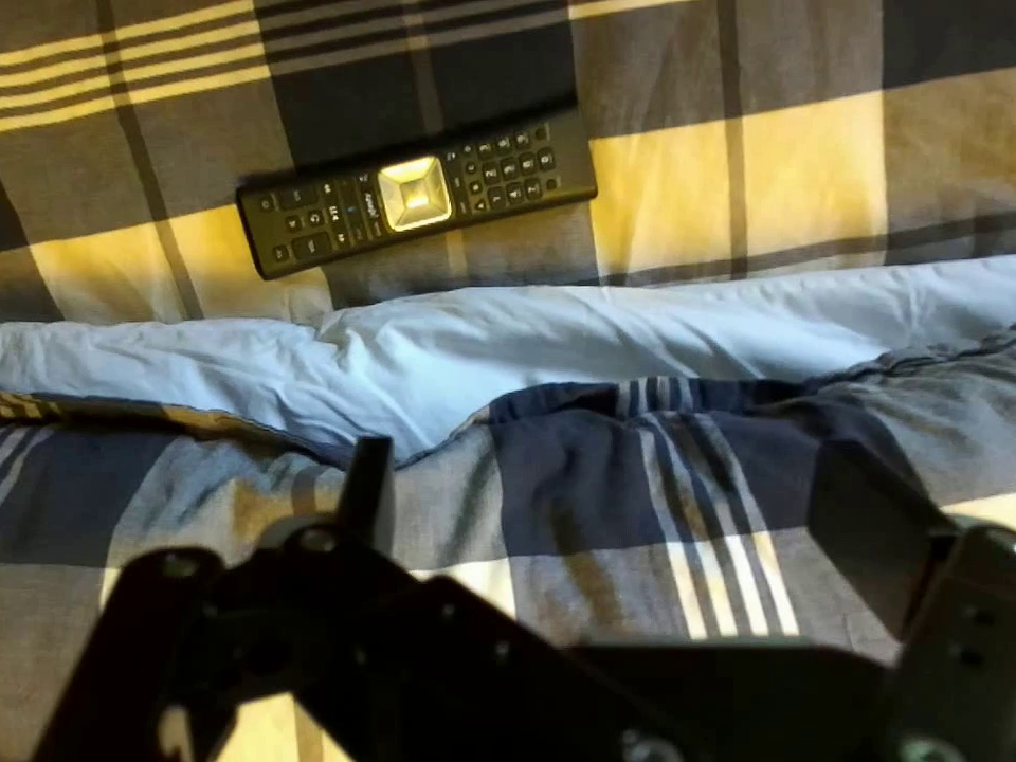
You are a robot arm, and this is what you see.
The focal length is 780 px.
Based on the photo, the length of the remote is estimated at 187 millimeters.
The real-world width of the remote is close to 47 millimeters.
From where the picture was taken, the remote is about 410 millimeters away.
